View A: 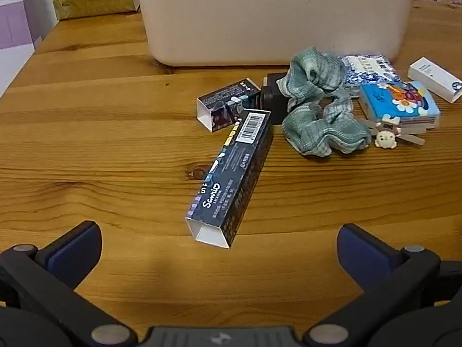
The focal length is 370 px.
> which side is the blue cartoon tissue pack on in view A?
right
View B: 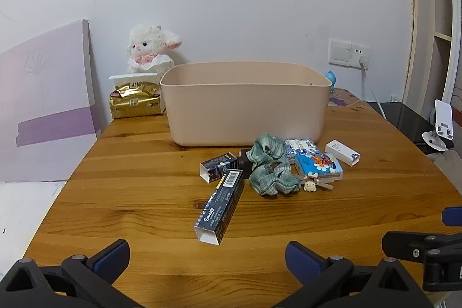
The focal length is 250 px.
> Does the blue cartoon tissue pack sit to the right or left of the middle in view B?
right
